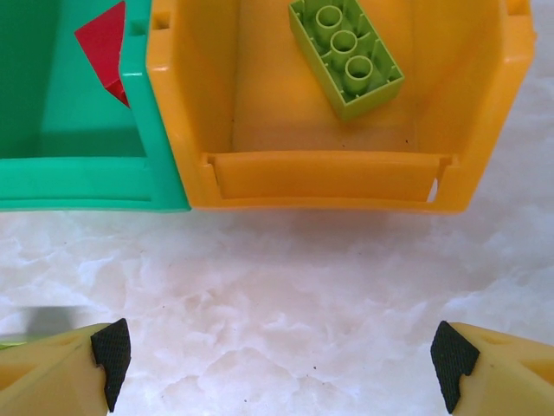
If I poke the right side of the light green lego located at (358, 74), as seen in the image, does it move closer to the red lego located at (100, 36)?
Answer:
yes
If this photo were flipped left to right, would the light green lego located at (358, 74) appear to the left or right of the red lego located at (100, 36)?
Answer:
left
